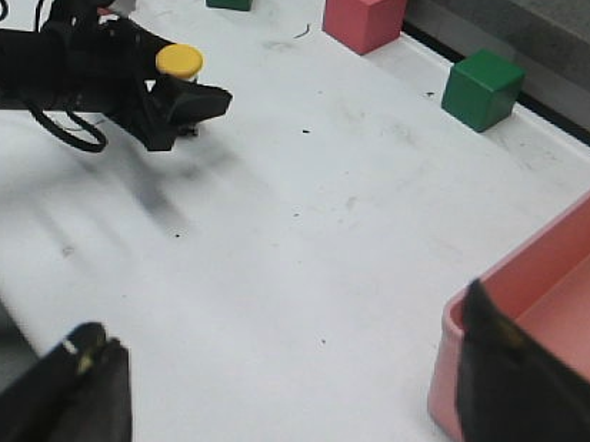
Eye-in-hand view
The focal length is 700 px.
Along the camera's viewing axis, the spot at 200,196 is 22.2 in out.
The camera is separated from the spot at 525,163 by 24.5 in.
Along the viewing axis, the spot at 397,183 lies beyond the spot at 15,314 by 4.4 in.
The spot at 39,77 sits 18.4 in from the camera.
